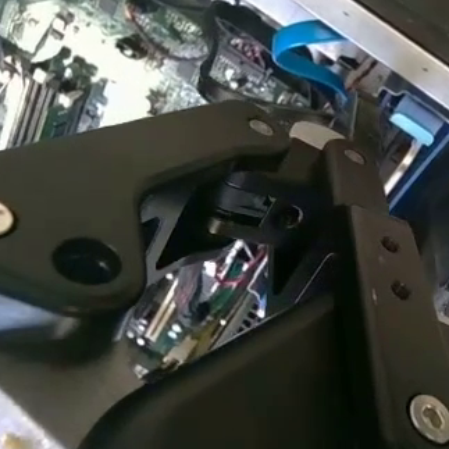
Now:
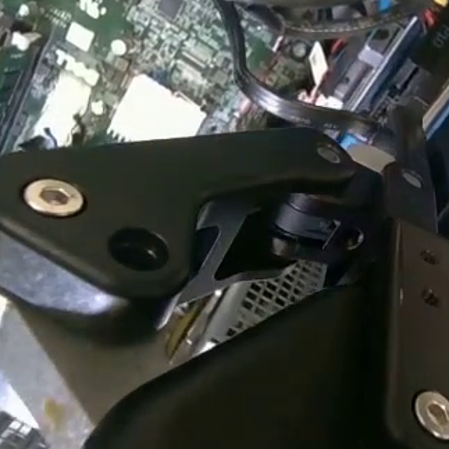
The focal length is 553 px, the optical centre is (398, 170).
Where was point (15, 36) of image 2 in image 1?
[61, 97]
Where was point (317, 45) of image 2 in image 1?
hidden
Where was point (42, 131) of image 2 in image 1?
hidden
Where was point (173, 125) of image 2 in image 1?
hidden
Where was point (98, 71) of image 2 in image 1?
hidden
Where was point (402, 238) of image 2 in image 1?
on the gripper
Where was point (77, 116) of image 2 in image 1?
hidden
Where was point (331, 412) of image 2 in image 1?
on the gripper
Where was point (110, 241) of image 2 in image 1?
on the gripper
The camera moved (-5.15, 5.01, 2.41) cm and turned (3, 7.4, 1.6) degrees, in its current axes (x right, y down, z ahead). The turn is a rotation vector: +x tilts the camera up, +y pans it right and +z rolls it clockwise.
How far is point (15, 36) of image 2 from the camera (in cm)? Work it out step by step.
In image 1: (61, 97)
Lens distortion: too large to triangulate
Depth ~ 29.4 cm
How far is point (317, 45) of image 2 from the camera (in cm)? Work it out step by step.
In image 1: hidden, so can't triangulate
Depth ~ 26.4 cm
